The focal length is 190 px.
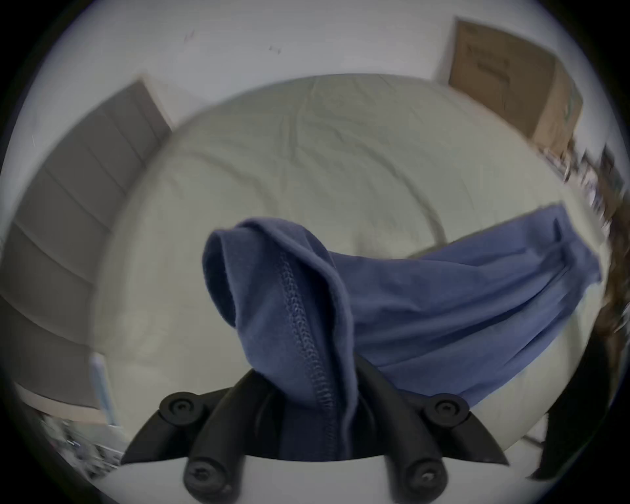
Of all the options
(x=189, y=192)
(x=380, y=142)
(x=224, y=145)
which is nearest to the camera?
(x=380, y=142)

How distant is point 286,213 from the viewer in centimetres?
20.9

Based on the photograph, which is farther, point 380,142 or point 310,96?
point 310,96

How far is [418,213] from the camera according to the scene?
0.180 meters

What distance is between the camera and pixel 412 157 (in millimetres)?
221

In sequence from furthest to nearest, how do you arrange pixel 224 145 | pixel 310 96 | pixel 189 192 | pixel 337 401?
pixel 310 96 → pixel 224 145 → pixel 189 192 → pixel 337 401

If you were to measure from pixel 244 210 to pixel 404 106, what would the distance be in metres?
0.416

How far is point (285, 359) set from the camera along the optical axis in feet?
0.210

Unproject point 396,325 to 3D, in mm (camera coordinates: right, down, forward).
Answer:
(66, 59, 135)

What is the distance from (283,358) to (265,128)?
1.351 feet

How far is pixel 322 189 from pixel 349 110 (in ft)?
0.840

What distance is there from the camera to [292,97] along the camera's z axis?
0.412 meters

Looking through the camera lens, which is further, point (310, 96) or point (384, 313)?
point (310, 96)

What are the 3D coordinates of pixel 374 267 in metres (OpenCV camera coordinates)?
(0.052, 0.013, 0.159)

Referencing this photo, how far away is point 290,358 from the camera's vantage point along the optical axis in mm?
64

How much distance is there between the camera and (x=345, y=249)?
0.177m

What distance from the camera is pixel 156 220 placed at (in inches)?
10.78

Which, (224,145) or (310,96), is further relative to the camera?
(310,96)

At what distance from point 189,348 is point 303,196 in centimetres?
22.4

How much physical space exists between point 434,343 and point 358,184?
187 mm

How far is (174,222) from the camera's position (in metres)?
0.253

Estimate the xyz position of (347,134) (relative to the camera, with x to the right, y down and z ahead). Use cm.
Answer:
(5.4, -19.8, 26.7)

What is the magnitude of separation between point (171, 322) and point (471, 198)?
0.412 m
